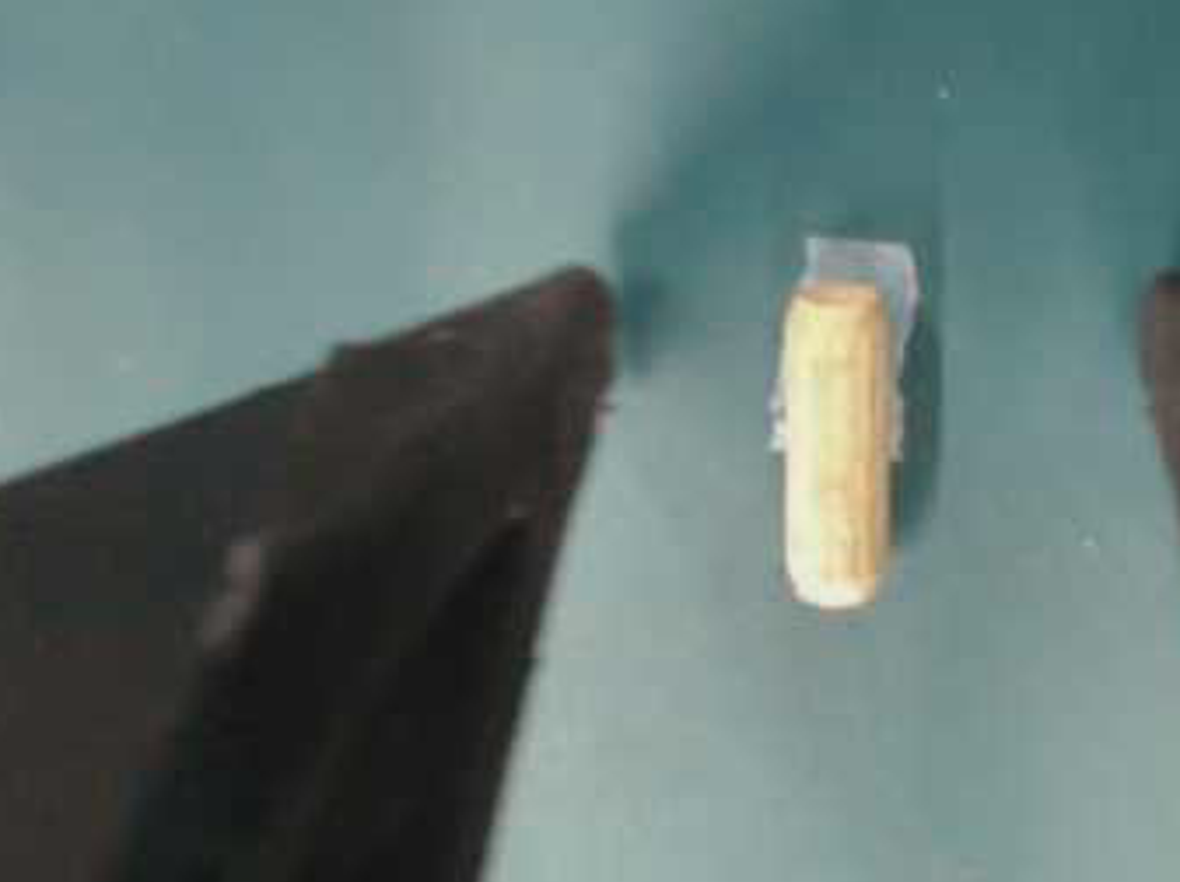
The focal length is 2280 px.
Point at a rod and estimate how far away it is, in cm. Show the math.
Location: (835, 439)
Endpoints: (838, 285), (838, 607)
Size in pixels = 607 - 285 = 322 px
True size: about 2.6 cm
Distance from the camera = focal length * true size / size in pixels = 2280 * 2.6 / 322 = 18.4 cm
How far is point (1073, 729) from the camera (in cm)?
18.7
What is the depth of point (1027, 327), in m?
0.177
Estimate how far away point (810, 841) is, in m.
0.192
